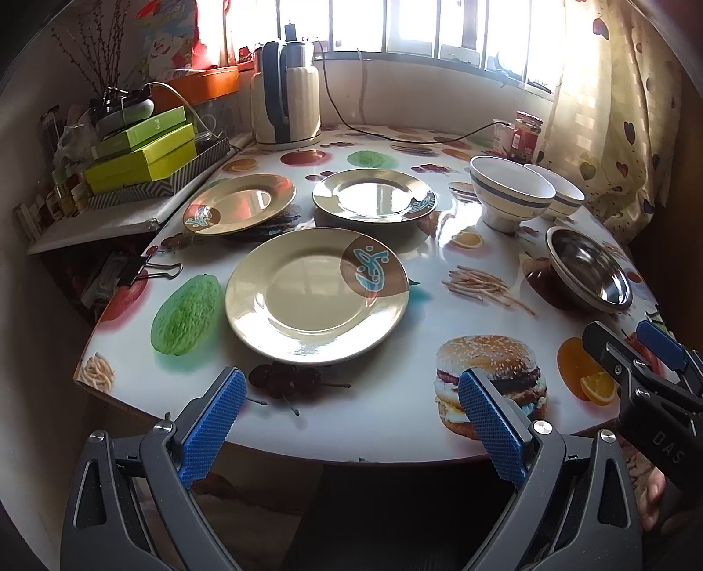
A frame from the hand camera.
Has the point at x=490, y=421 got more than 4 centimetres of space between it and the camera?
Yes
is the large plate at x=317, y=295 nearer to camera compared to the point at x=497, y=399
No
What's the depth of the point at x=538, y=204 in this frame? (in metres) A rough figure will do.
0.22
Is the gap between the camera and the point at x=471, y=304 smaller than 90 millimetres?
No
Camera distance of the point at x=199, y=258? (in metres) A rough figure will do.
0.26
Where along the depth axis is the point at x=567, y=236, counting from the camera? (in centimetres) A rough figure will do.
24
